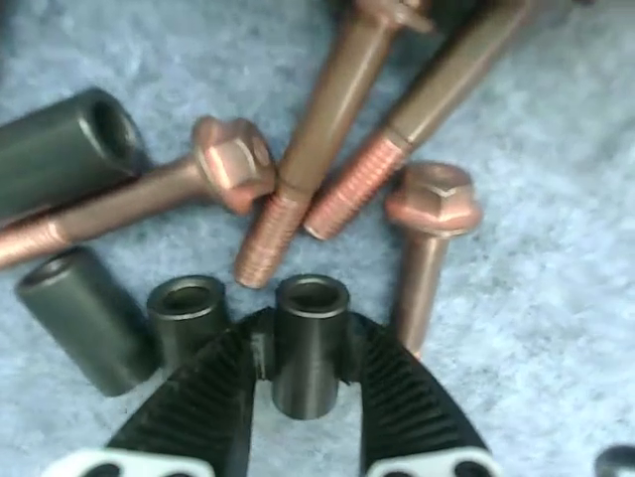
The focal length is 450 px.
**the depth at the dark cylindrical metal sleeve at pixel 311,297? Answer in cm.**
10.7 cm

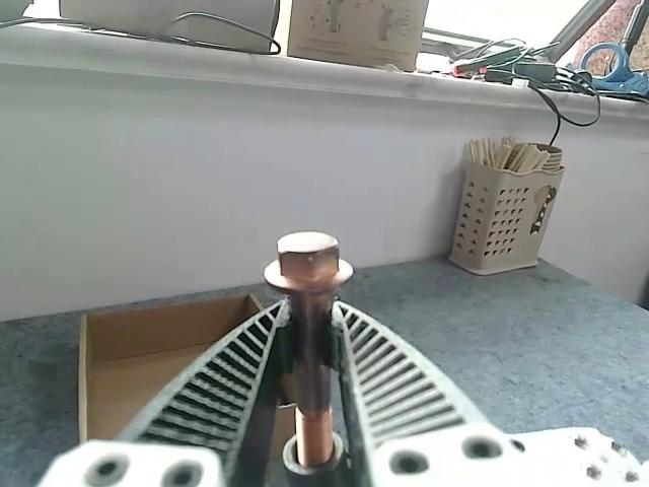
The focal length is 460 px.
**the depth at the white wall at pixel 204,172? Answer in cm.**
48.7 cm

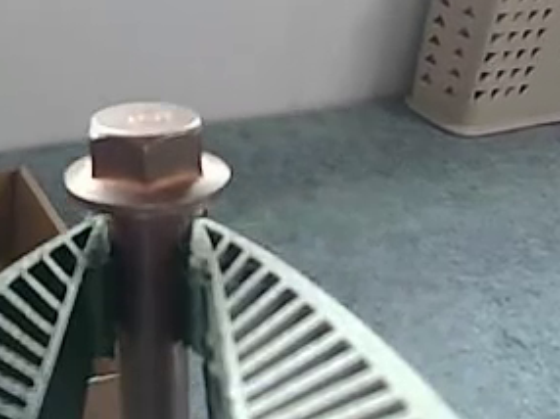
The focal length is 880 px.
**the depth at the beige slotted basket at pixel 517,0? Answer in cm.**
64.9 cm

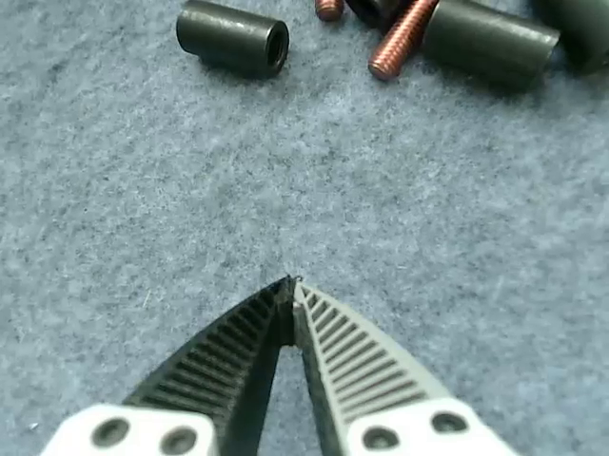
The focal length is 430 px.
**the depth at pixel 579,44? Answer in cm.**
12.1 cm

